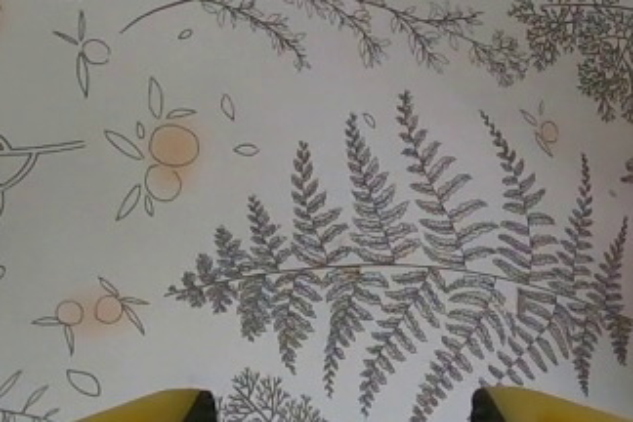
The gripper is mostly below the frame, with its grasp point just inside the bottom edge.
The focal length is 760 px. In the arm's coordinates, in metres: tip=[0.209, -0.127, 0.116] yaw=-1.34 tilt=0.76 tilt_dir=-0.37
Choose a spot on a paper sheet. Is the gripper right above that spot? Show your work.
Paper sheet: pixel (243, 34)
Where the gripper would land: (140, 343)
Gap right in the picture: about 0.026 m
Gap up in the picture: about 0.081 m
Picture right, in the arm's axes = (cos(yaw), sin(yaw)) = (cos(-1.34), sin(-1.34)) = (0.229, -0.973)
Picture up, in the arm's axes = (-sin(yaw), cos(yaw)) = (0.973, 0.229)
Move = gap right * picture right + gap up * picture up = 0.026 * (0.229, -0.973) + 0.081 * (0.973, 0.229) = (0.085, -0.007) m
New position = tip + move = (0.209, -0.127) + (0.085, -0.007) = (0.294, -0.134) m
Distance to move = sqrt(0.085^2 + (-0.007)^2) = 0.085 m
Lined up (within 0.02 m)? 0.085 >= 0.02, so no
